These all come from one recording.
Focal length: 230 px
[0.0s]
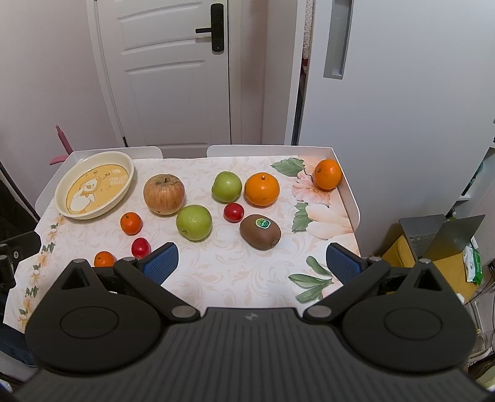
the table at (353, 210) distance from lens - 37.0 cm
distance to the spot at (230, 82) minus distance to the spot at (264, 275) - 86.9 cm
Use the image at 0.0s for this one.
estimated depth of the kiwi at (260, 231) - 32.7 cm
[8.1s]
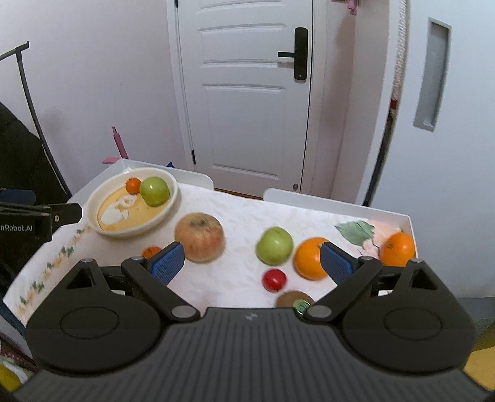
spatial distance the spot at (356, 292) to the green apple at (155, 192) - 39.5 cm
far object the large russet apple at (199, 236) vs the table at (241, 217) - The table
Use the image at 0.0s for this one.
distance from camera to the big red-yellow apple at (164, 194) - 34.6 cm
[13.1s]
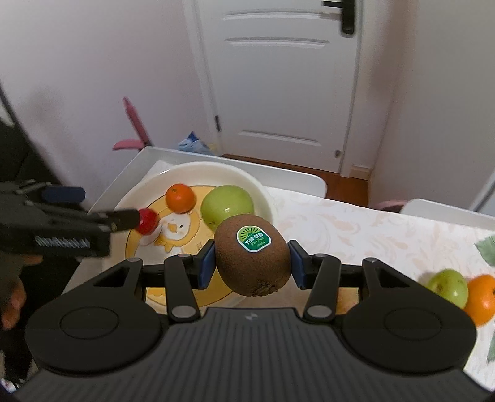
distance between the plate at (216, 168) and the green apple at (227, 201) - 7.8 cm
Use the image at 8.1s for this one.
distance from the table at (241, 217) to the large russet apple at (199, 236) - 12.2 cm
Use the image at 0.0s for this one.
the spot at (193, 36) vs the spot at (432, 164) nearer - The spot at (432, 164)
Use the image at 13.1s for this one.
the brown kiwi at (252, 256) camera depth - 11.6 cm
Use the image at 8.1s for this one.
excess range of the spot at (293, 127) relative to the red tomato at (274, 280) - 93.5 cm
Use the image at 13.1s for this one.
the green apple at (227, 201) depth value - 22.3 cm
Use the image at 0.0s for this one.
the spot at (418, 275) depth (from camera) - 6.6 cm
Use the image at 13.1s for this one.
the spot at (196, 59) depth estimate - 105.6 cm
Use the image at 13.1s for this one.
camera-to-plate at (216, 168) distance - 28.8 cm
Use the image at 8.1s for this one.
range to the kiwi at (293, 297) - 24.7 cm
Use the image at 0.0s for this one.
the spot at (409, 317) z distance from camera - 4.5 cm
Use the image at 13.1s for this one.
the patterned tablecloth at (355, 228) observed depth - 24.5 cm
